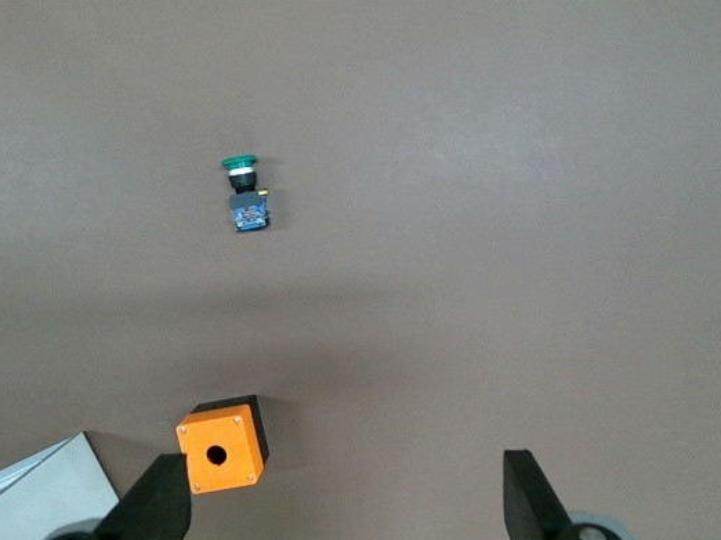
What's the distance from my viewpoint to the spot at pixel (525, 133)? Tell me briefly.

About 56.8 centimetres.

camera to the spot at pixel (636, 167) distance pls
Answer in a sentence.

The camera is 56.5 centimetres from the spot at pixel (636, 167).

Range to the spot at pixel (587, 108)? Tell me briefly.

56.1 centimetres from the camera.

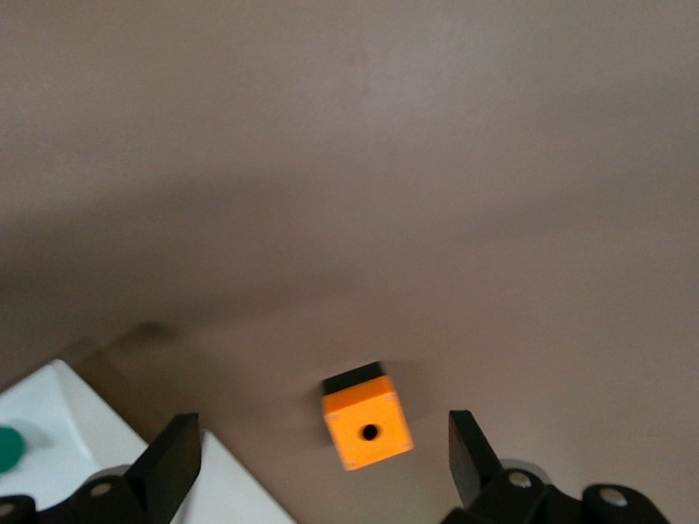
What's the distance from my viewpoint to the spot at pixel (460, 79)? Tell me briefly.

About 40.2 centimetres.

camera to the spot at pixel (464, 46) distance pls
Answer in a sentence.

The camera is 39.4 centimetres from the spot at pixel (464, 46).

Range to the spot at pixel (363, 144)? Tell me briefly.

40.8 centimetres from the camera.

